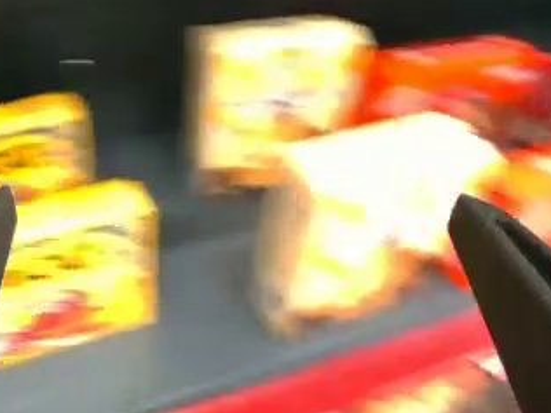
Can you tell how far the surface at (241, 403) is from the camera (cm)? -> Looks like 40.6 centimetres.
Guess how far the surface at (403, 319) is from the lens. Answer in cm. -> About 47.3 centimetres.
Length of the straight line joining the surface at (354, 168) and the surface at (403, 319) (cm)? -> That's roughly 16.0 centimetres.
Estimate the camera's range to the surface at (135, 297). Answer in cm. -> It's 39.4 centimetres away.
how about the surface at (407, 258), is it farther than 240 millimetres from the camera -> yep
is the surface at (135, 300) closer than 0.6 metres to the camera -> yep
